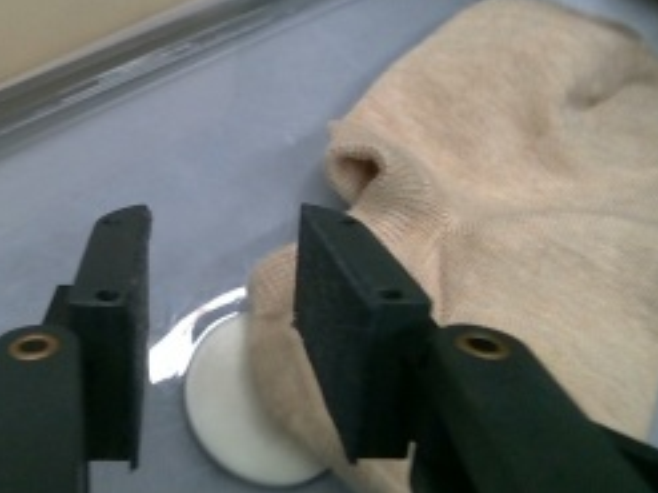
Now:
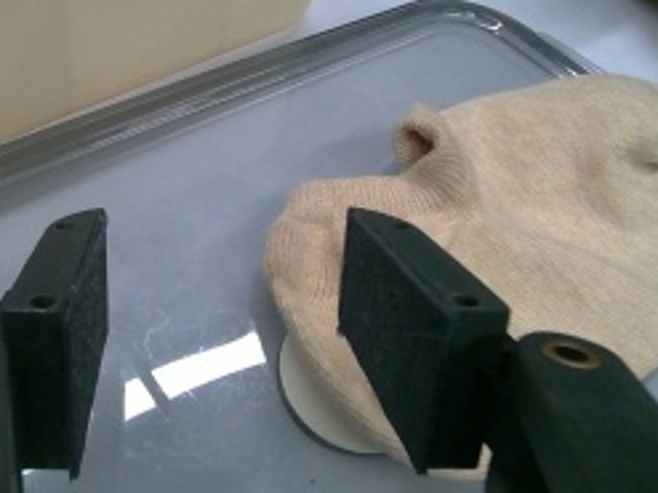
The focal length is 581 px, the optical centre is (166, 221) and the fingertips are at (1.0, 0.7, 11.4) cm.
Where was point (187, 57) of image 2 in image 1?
[108, 23]
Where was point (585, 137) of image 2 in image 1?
[522, 91]
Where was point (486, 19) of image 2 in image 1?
out of view
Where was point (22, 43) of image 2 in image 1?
out of view
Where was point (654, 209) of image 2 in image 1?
[602, 148]
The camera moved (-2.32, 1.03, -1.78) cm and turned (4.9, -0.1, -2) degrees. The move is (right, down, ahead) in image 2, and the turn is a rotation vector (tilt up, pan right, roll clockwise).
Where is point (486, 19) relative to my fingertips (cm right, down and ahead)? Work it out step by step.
Same point in image 1: out of view, so can't triangulate
Estimated depth: about 22.1 cm
Right of the camera: about 12.3 cm
Down from the camera: about -7.8 cm
Offset = (right, down, depth) - fingertips = (12.3, -7.8, 22.1) - (1.0, 0.7, 11.4) = (11.3, -8.5, 10.7) cm
If I closed now, would that point be between the fingertips? no
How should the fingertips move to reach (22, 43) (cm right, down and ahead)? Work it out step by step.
Same point in image 1: out of view, so can't triangulate
Estimated depth: about 14.8 cm
Right of the camera = (x - centre x) * depth / focal length = (22 - 166) * 14.8 / 581 = -3.7 cm
Down from the camera = (y - centre y) * depth / focal length = (43 - 221) * 14.8 / 581 = -4.5 cm
Offset = (right, down, depth) - fingertips = (-3.7, -4.5, 14.8) - (1.0, 0.7, 11.4) = (-4.7, -5.2, 3.4) cm
If I closed now, would that point be between the fingertips? no
